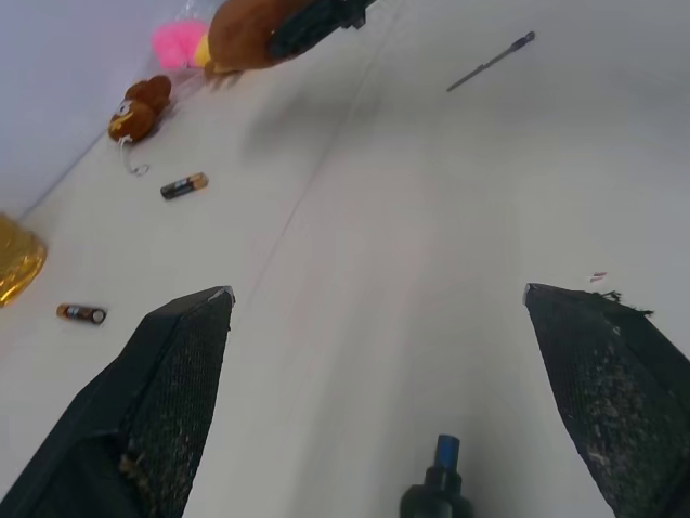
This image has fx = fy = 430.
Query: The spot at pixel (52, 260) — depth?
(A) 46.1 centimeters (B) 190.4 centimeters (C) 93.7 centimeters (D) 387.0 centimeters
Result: A
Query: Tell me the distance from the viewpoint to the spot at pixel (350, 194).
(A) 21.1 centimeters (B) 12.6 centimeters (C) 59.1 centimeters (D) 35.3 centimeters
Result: D
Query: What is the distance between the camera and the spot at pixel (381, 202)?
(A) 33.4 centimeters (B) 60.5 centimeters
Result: A
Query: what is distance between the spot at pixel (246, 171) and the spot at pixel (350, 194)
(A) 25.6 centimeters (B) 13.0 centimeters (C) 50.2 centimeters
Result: B
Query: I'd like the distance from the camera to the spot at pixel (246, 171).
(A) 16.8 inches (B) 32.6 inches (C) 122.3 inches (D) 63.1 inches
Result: A
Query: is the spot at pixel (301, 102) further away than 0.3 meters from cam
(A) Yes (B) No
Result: A
